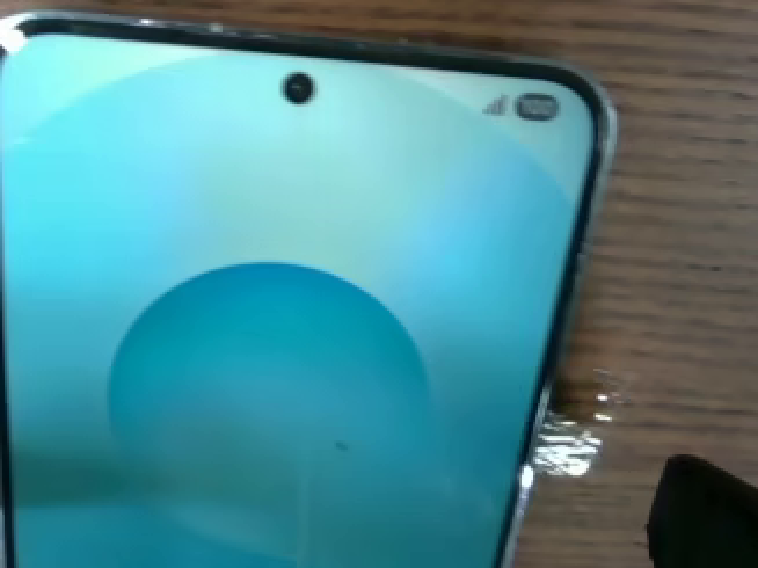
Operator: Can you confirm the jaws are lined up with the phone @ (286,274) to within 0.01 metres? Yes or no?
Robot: No.
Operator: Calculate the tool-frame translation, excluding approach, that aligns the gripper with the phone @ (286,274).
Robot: Left: 0.001 metres, up: 0.028 metres.
